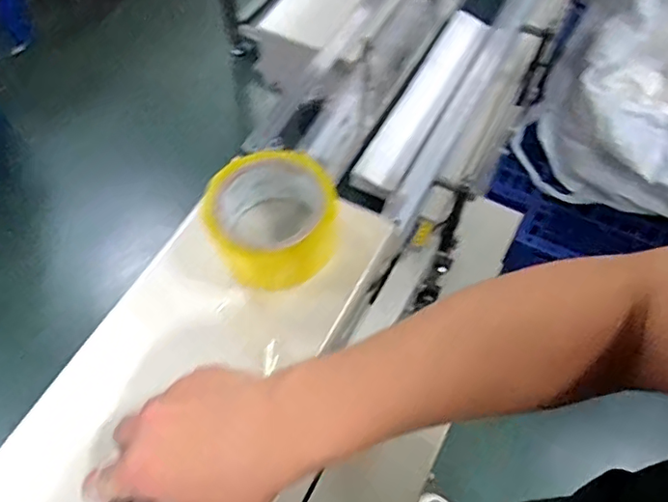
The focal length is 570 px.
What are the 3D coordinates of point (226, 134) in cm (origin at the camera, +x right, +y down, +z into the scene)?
(-38.7, -41.9, 203.8)

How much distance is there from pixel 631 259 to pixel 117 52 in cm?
219.0

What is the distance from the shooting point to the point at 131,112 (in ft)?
7.250

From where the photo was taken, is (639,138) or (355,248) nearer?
(355,248)

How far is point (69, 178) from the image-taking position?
219.8 centimetres

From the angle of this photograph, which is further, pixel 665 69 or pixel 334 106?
pixel 665 69

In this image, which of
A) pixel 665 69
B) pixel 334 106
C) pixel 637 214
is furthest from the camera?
pixel 665 69

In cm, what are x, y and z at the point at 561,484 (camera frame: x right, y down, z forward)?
(46.0, 47.1, 114.5)

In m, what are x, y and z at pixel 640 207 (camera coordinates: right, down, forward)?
(0.723, -0.104, 1.335)

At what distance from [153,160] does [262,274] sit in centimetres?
190.4

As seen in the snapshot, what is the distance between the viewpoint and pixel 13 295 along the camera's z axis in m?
2.088

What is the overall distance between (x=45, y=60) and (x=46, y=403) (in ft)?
6.919

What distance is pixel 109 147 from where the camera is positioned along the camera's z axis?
7.190ft

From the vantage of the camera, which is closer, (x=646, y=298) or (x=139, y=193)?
(x=646, y=298)

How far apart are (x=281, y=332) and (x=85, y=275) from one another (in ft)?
6.730

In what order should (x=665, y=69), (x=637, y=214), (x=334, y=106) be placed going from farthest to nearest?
(x=665, y=69)
(x=637, y=214)
(x=334, y=106)

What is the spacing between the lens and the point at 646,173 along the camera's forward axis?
1.178 metres

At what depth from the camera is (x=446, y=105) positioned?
0.673m

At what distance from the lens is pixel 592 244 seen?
5.204 feet

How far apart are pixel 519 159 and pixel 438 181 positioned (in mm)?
937

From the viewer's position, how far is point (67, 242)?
230.0 cm

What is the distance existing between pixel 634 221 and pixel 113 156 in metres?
1.816

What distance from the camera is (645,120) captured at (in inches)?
46.89
